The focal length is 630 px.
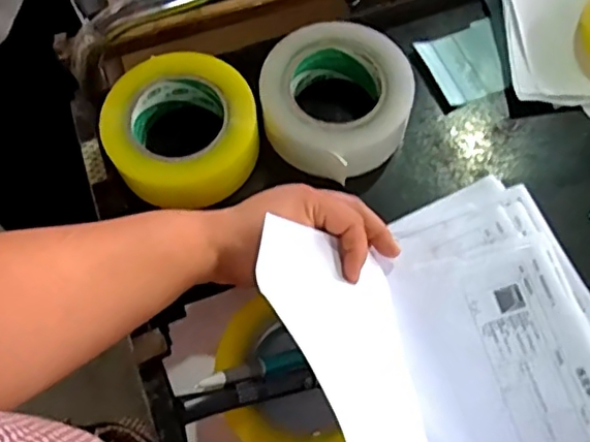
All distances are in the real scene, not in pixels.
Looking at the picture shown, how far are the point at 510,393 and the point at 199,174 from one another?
0.28 m

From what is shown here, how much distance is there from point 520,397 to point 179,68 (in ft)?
1.21

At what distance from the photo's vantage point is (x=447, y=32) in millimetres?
594

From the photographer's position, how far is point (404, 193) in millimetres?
529

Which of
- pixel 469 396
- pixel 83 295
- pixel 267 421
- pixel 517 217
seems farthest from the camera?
pixel 517 217

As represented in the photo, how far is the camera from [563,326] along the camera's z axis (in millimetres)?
461

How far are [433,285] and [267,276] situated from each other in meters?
0.15

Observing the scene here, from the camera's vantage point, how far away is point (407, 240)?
504 millimetres

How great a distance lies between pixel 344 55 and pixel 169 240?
242 millimetres

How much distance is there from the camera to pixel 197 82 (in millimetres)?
528

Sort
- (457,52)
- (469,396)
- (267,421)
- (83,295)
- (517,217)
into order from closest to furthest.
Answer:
(83,295), (267,421), (469,396), (517,217), (457,52)

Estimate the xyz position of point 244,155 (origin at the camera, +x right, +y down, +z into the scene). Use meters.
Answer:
(-0.041, -0.053, 0.507)

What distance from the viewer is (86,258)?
371 millimetres

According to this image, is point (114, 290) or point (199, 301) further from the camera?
point (199, 301)

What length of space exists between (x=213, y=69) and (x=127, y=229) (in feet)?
0.58

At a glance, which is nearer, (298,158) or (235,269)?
(235,269)

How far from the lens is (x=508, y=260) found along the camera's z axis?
1.606 ft

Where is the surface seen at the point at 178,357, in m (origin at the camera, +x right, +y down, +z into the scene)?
(-0.088, 0.104, 0.473)

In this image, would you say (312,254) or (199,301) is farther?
(199,301)

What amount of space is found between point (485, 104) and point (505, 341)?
21.5cm

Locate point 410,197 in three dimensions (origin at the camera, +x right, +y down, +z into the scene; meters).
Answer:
(0.098, -0.020, 0.527)

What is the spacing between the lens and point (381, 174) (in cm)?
53.6

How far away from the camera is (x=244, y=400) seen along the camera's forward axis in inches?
15.56
